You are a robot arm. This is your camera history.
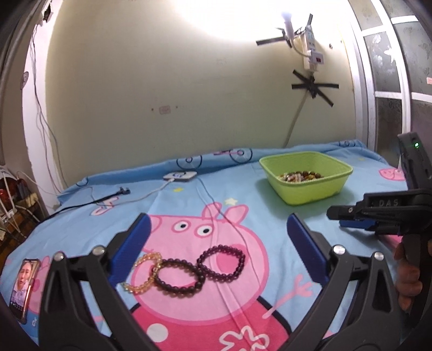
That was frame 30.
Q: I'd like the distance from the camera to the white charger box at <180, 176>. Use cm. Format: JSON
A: {"value_cm": 46.6}
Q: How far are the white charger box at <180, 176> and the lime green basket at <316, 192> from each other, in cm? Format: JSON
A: {"value_cm": 35.3}
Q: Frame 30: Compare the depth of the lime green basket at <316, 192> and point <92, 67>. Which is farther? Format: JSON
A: {"value": "point <92, 67>"}
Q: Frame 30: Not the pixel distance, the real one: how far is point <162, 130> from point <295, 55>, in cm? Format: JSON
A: {"value_cm": 51.8}
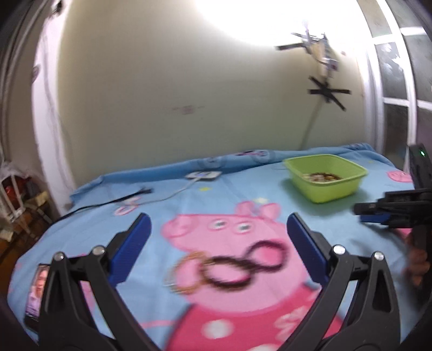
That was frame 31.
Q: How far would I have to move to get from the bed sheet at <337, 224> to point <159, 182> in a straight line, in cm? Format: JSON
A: {"value_cm": 47.4}
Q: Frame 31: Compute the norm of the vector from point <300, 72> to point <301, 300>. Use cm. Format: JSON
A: {"value_cm": 61.3}
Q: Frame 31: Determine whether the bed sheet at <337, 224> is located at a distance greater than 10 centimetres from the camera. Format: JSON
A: {"value": true}
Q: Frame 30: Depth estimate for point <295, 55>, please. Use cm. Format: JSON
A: {"value_cm": 42.8}
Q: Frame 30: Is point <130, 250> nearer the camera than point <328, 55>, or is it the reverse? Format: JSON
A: {"value": "point <130, 250>"}
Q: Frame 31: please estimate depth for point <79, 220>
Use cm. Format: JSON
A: {"value_cm": 30.5}
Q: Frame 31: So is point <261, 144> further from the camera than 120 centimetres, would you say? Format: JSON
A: {"value": false}
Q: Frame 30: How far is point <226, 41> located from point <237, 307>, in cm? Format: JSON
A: {"value_cm": 61.1}
